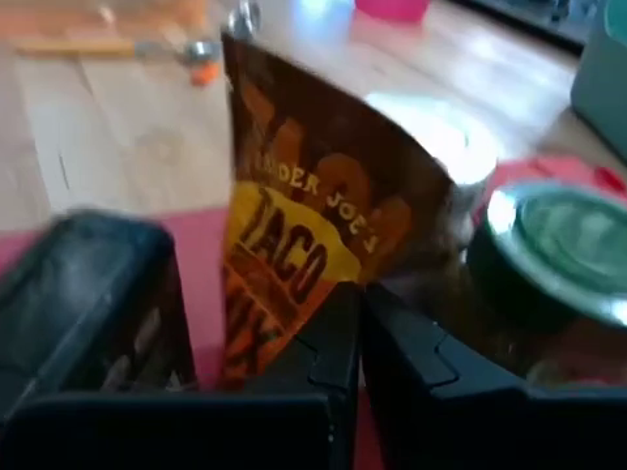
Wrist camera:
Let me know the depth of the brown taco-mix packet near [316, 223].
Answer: 10.8 centimeters from the camera.
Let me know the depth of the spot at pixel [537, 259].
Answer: 8.0 centimeters from the camera.
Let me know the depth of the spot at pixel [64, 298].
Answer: 9.0 centimeters from the camera.
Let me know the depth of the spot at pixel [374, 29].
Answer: 51.7 centimeters from the camera.
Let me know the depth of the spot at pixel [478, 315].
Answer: 9.0 centimeters from the camera.
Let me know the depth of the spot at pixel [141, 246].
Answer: 10.4 centimeters from the camera.
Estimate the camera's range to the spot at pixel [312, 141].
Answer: 10.2 centimeters from the camera.
